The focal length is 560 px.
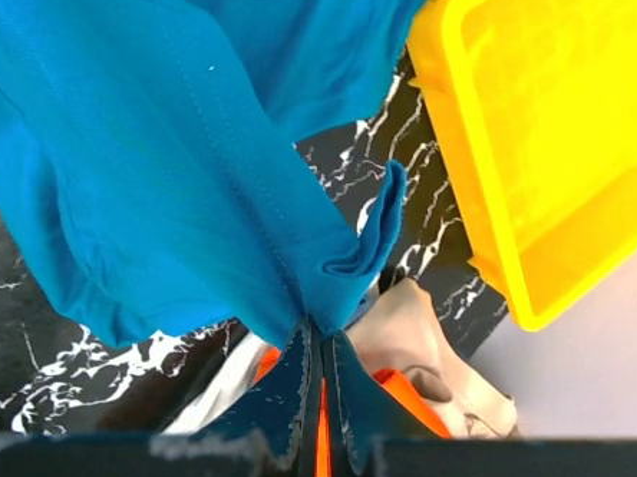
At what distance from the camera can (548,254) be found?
0.442m

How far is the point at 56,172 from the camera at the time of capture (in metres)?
0.250

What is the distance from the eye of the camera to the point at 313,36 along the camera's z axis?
0.303 m

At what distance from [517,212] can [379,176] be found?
0.135m

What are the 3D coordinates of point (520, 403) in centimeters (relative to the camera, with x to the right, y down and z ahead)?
(17.8, 14.5, 48.5)

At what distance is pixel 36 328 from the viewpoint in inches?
11.91

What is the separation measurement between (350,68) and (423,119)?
73 mm

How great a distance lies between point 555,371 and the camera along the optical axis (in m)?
0.481

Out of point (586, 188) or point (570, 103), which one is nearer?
point (570, 103)

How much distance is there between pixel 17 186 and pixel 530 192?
349 millimetres

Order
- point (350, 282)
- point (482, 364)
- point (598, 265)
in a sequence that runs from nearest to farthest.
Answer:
point (350, 282), point (598, 265), point (482, 364)

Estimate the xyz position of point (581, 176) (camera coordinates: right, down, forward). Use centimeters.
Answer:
(21.4, -5.0, 45.4)

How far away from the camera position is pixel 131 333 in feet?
1.006

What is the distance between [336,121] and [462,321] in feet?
0.703

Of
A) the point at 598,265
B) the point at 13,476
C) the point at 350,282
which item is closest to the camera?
the point at 13,476

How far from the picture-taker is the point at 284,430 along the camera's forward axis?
3.10 inches

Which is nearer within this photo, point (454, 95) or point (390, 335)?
point (454, 95)

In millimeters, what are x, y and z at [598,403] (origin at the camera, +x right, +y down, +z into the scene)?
(228, 134, 445)

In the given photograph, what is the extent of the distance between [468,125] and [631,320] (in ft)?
0.904

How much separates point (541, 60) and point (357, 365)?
0.351 m

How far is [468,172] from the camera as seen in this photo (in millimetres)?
354

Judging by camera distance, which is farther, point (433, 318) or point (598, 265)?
point (598, 265)

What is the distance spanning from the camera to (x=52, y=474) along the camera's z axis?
0.104 ft
